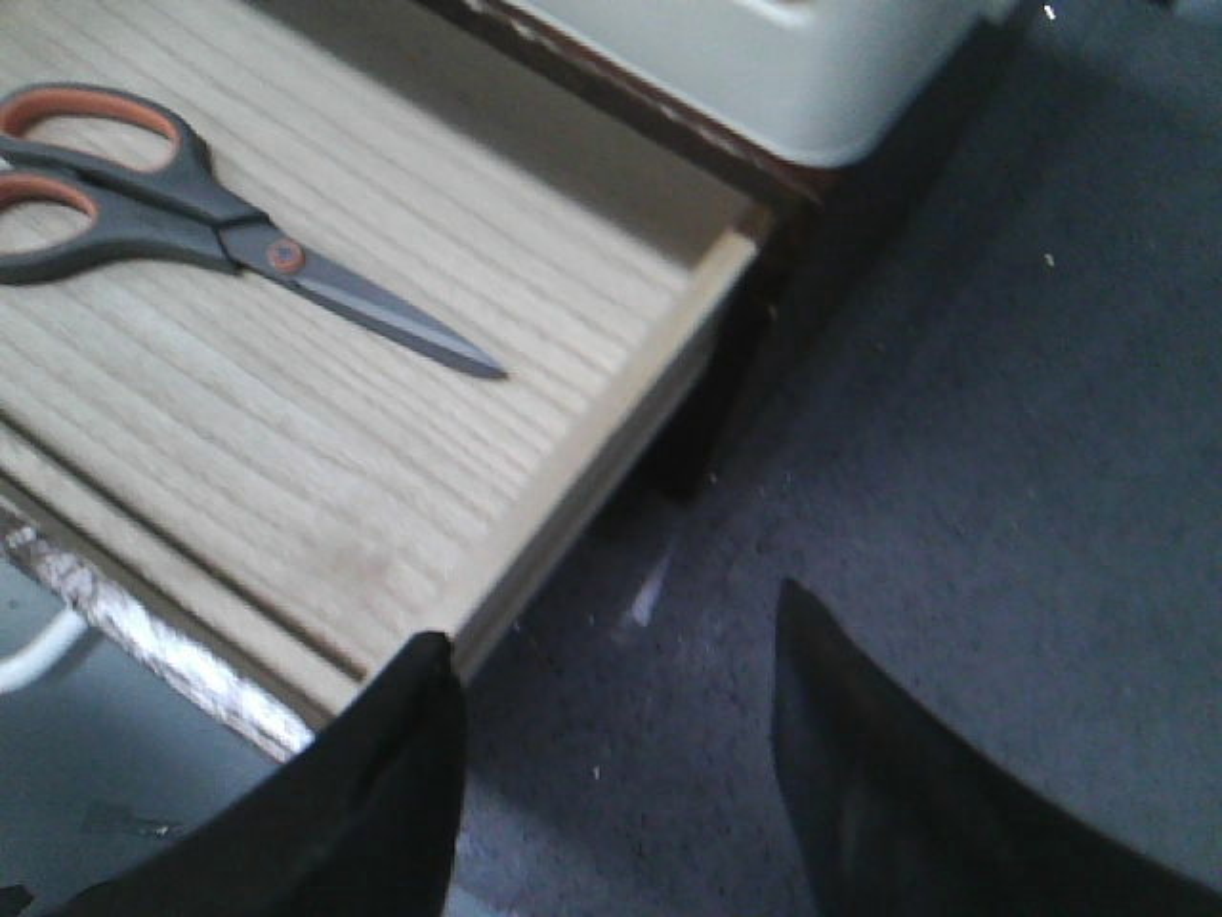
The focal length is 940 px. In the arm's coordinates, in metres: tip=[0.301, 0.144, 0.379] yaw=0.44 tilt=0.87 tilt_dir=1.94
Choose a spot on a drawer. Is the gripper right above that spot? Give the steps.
Drawer: at (312, 495)
Where the gripper would land: (578, 871)
Error right in the picture: about -0.077 m
Error up in the picture: about 0.086 m
Picture right, in the arm's axes = (cos(yaw), sin(yaw)) = (cos(0.44), sin(0.44)) = (0.905, 0.426)
Picture up, in the arm's axes = (-sin(yaw), cos(yaw)) = (-0.426, 0.905)
Move = error right * picture right + error up * picture up = -0.077 * (0.905, 0.426) + 0.086 * (-0.426, 0.905) = (-0.106, 0.045) m
Goal = tip + move = (0.301, 0.144) + (-0.106, 0.045) = (0.195, 0.189) m
Distance to move = sqrt((-0.106)^2 + 0.045^2) = 0.115 m
Lined up (within 0.02 m)? 0.115 >= 0.02, so no
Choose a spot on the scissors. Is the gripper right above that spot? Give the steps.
Scissors: at (172, 211)
Where the gripper would land: (578, 871)
Error right in the picture: about -0.128 m
Error up in the picture: about 0.175 m
Picture right, in the arm's axes = (cos(yaw), sin(yaw)) = (cos(0.44), sin(0.44)) = (0.905, 0.426)
Picture up, in the arm's axes = (-sin(yaw), cos(yaw)) = (-0.426, 0.905)
Move = error right * picture right + error up * picture up = -0.128 * (0.905, 0.426) + 0.175 * (-0.426, 0.905) = (-0.190, 0.104) m
Goal = tip + move = (0.301, 0.144) + (-0.190, 0.104) = (0.111, 0.248) m
Distance to move = sqrt((-0.190)^2 + 0.104^2) = 0.217 m
Lined up (within 0.02 m)? 0.217 >= 0.02, so no
